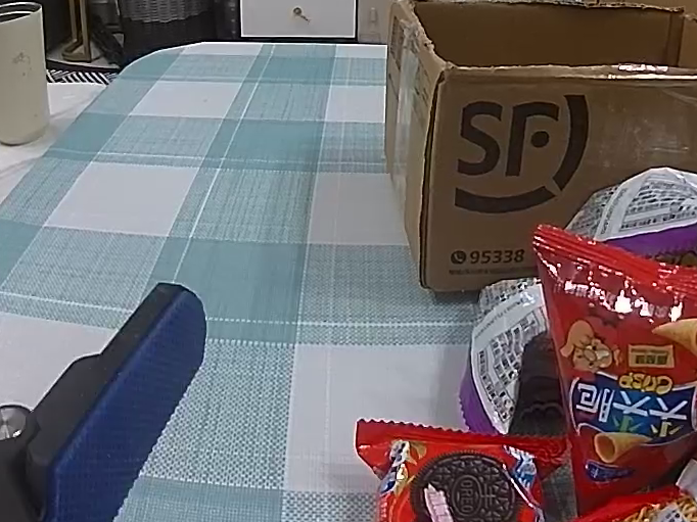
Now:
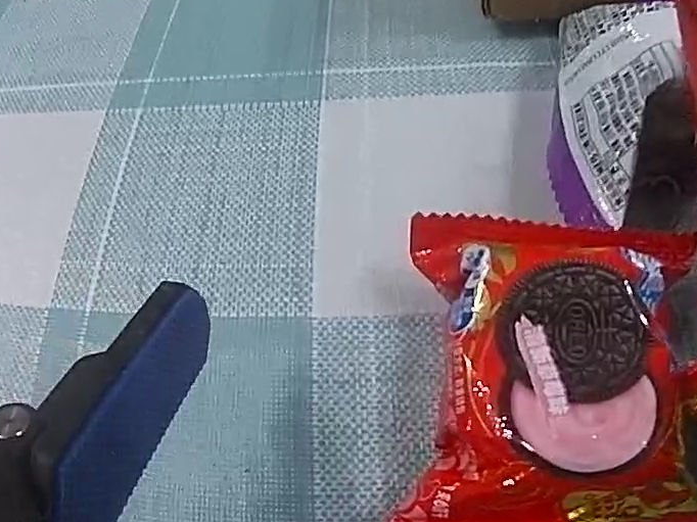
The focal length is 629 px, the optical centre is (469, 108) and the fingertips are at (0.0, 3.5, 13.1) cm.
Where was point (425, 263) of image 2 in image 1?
[365, 453]
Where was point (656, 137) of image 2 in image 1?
[540, 375]
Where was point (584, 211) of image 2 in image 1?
[482, 425]
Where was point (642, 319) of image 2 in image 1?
[517, 490]
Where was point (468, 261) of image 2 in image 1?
[394, 451]
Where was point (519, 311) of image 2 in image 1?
[427, 481]
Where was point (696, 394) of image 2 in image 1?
out of view
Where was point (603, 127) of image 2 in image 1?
[496, 366]
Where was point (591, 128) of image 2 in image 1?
[488, 367]
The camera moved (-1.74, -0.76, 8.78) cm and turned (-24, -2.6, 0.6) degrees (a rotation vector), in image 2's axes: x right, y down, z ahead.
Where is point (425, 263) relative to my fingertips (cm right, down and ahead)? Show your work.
Same point in image 1: (365, 453)
Lens distortion: too large to triangulate
Depth: about 17.1 cm
Right of the camera = (x - centre x) * depth / focal length = (425 - 469) * 17.1 / 629 = -1.2 cm
Down from the camera = (y - centre y) * depth / focal length = (263 - 108) * 17.1 / 629 = 4.2 cm
From the fingertips = (right, down, depth) - fingertips = (-1.2, 4.2, 17.1) - (0.0, 3.5, 13.1) = (-1.2, 0.7, 4.0) cm
Would closing now pinch that exact spot? no
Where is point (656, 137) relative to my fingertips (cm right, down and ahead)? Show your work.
Same point in image 1: (540, 375)
Lens distortion: large, but it mostly cancels out here
Corrected for the turn = (540, 375) rotated by (24, 2.6, -0.6) degrees = (564, 97)
Parallax in x = 564 - 656 = -92 px
Pixels from centre = 564 - 469 = 95 px
Depth = (focal length * move right - pixels from centre * move ahead) / parallax = (629 * (-1.74) - 95 * 8.78) / (-92) = (-1094.46 - 834.1) / (-92) = -1928.56 / (-92) = 21.0 cm
Right of the camera: about 6.4 cm
Down from the camera: about 1.0 cm
From the fingertips = (right, down, depth) - fingertips = (6.4, 1.0, 21.0) - (0.0, 3.5, 13.1) = (6.4, -2.5, 7.9) cm
Would closing now pinch that exact spot? no
